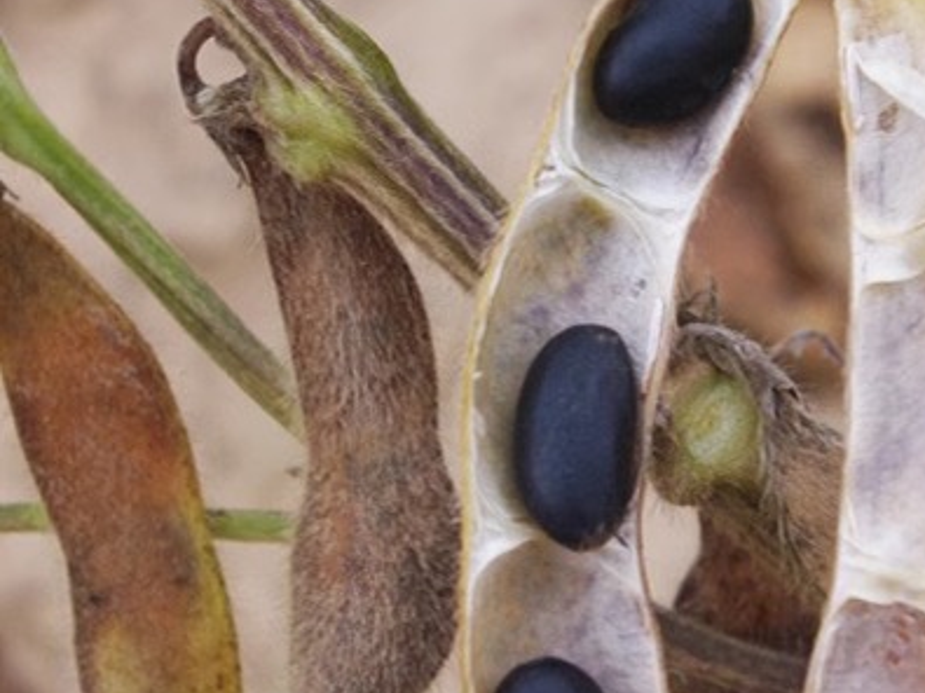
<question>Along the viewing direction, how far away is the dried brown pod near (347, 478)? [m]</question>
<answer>About 0.184 meters.</answer>
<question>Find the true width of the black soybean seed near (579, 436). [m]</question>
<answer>About 0.006 meters.</answer>
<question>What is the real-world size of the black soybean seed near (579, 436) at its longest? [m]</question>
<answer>About 0.011 meters.</answer>
